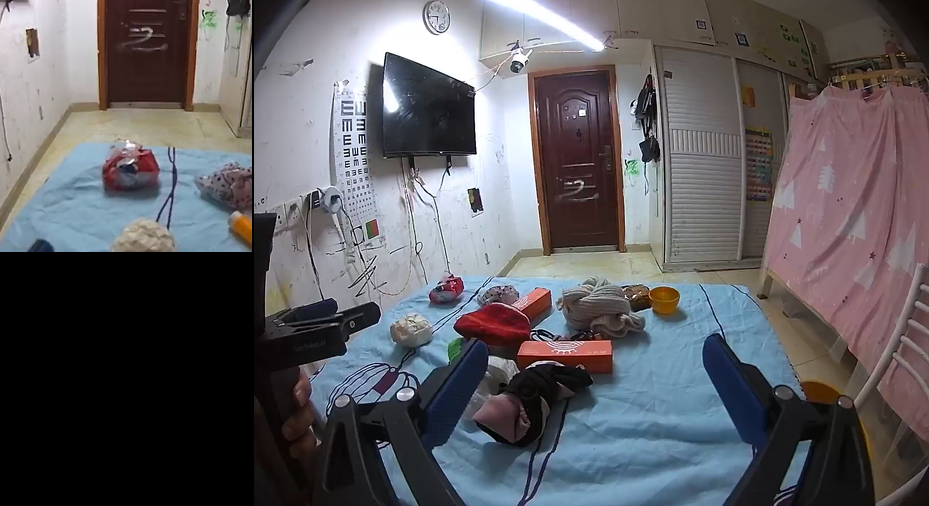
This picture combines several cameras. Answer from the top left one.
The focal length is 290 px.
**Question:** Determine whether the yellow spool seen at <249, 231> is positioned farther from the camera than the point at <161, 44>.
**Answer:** No

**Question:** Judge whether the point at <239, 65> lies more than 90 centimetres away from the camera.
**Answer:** Yes

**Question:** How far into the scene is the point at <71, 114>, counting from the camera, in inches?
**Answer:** About 107.5 inches

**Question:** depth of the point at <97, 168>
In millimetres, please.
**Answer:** About 342 millimetres

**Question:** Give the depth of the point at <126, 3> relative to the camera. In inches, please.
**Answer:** About 97.0 inches

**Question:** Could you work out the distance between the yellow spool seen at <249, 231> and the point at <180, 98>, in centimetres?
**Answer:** About 260.5 centimetres

